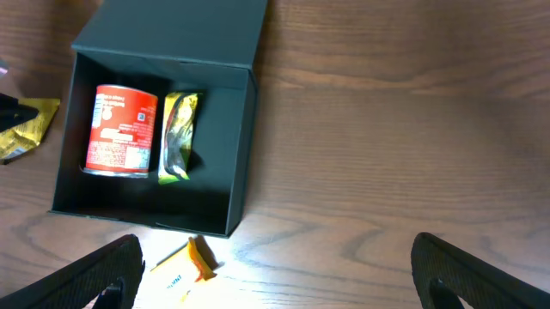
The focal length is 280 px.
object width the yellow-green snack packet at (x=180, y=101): 0.035 meters.
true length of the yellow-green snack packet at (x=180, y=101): 0.112 meters.
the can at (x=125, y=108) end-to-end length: 0.099 meters.
